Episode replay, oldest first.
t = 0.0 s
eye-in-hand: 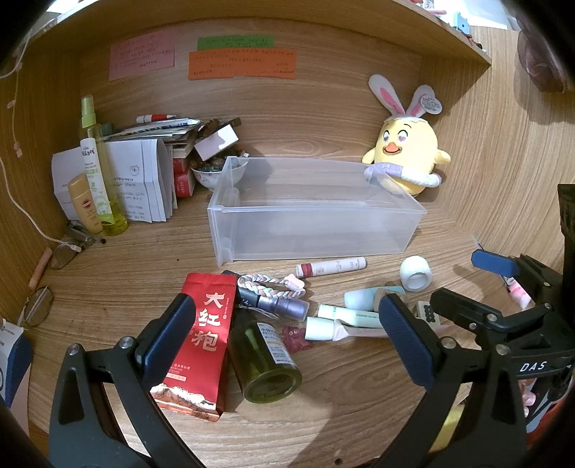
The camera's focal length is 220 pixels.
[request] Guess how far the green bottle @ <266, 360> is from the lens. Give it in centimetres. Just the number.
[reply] 12.2
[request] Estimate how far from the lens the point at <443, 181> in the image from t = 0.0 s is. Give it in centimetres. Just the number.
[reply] 39.6
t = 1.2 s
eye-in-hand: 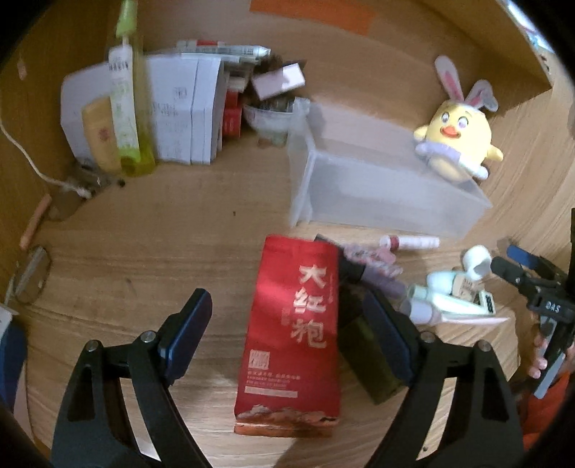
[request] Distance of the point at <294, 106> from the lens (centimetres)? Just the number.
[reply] 25.2
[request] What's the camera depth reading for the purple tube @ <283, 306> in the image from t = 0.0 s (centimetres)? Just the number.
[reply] 18.7
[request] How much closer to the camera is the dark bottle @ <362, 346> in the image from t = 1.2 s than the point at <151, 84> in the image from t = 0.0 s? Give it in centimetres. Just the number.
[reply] 18.0
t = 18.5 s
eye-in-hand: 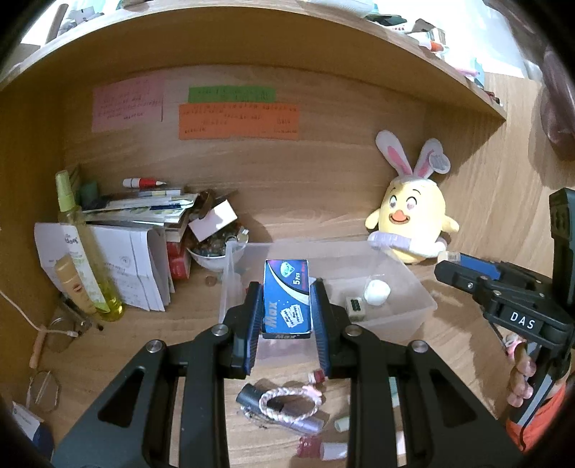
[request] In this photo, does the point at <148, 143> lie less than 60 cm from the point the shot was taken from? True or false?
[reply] true
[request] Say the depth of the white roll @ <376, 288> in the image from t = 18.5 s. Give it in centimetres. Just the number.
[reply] 31.7
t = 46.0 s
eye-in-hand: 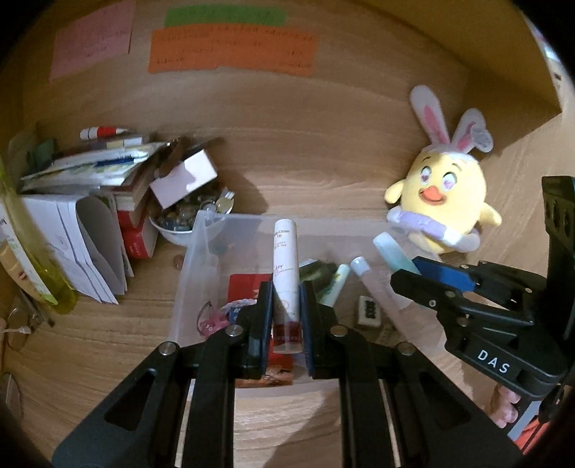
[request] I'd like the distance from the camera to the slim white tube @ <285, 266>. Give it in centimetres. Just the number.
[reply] 12.5
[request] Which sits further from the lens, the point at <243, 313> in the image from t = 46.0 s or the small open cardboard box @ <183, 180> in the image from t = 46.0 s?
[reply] small open cardboard box @ <183, 180> in the image from t = 46.0 s
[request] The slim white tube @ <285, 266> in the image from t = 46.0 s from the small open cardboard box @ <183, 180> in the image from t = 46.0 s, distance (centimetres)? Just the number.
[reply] 15.7
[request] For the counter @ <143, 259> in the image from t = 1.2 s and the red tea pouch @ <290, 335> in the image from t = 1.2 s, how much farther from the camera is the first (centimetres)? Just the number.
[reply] 3.8
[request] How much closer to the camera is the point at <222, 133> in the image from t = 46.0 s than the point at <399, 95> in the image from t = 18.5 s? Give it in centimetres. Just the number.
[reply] 10.4
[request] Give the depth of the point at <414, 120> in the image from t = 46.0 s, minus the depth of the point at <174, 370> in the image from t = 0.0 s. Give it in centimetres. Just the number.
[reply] 17.5
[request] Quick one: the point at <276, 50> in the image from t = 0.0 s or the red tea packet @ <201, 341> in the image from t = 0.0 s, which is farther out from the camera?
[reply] point at <276, 50> in the image from t = 0.0 s
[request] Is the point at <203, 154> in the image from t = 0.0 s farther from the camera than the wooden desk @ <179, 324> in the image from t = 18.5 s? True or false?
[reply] true
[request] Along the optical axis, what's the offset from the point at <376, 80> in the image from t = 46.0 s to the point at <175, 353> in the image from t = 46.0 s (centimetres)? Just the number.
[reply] -18.2
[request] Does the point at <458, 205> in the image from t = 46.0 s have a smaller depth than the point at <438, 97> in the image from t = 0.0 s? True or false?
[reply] true
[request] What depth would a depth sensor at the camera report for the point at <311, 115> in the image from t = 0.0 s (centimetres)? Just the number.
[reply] 41.5
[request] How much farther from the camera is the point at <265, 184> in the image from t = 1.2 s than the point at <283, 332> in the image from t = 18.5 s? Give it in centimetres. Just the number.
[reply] 14.0
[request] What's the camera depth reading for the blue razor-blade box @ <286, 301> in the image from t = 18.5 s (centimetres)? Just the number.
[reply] 11.1
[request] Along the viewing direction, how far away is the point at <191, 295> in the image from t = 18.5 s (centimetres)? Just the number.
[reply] 30.9
